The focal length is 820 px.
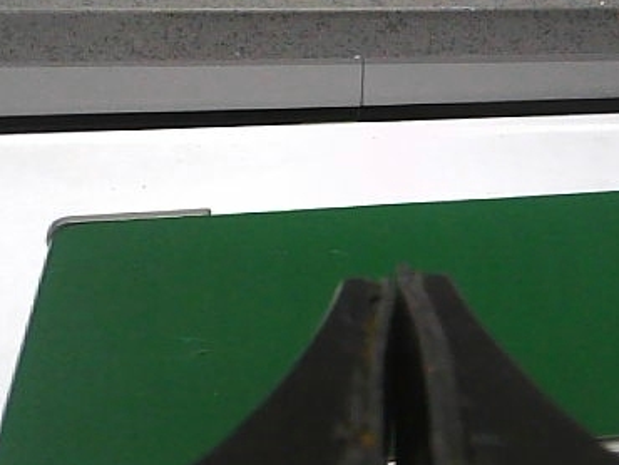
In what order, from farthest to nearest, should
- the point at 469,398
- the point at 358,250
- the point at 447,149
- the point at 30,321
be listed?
the point at 447,149 > the point at 358,250 > the point at 30,321 > the point at 469,398

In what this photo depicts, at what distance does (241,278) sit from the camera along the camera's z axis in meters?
0.398

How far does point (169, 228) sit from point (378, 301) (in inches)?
12.72

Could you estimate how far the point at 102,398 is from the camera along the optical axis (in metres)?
0.349

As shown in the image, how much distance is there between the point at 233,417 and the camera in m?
0.340

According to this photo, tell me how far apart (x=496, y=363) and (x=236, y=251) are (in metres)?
0.324

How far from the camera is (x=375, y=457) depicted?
0.077m

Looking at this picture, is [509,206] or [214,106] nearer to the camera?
[509,206]

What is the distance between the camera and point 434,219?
1.399 feet

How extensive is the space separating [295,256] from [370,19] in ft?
0.732

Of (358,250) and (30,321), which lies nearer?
(30,321)

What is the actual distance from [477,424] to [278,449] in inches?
0.74

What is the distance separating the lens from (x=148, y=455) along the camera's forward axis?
0.328 metres

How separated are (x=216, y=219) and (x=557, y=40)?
0.303m

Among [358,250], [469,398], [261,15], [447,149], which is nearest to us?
[469,398]

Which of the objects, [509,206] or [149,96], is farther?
[149,96]

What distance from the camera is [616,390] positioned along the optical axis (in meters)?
0.344

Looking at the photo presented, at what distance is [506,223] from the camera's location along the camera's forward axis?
0.424 meters

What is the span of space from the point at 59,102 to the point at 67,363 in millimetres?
290

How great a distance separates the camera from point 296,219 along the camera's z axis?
428mm

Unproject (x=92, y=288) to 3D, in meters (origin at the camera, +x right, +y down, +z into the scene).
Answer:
(-0.098, 0.025, 0.395)

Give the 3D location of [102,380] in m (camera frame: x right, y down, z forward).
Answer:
(-0.083, 0.059, 0.356)

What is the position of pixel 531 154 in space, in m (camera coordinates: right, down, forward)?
(0.161, -0.056, 0.584)
